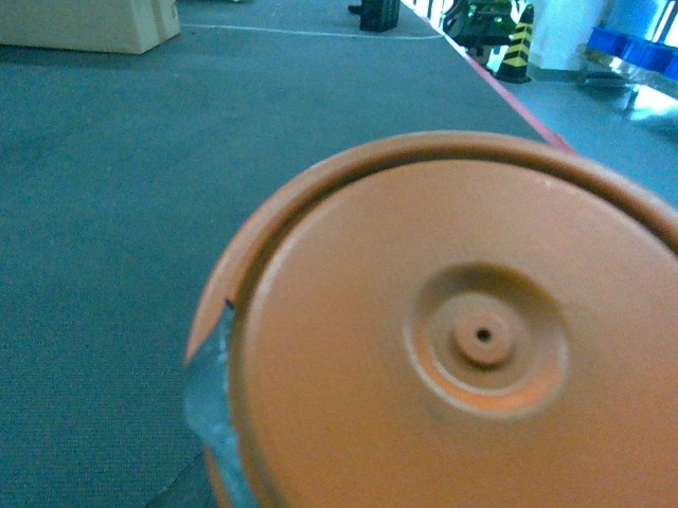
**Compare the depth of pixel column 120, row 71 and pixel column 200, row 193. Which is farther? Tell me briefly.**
Pixel column 120, row 71 lies farther out.

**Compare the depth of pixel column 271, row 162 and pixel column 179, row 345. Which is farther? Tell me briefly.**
Pixel column 271, row 162 lies farther out.

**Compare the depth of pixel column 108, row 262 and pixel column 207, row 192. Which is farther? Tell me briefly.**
Pixel column 207, row 192 lies farther out.

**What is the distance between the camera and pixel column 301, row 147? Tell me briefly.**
62.8 centimeters or so.

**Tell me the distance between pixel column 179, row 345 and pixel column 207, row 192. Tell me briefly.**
roughly 23.9 centimeters

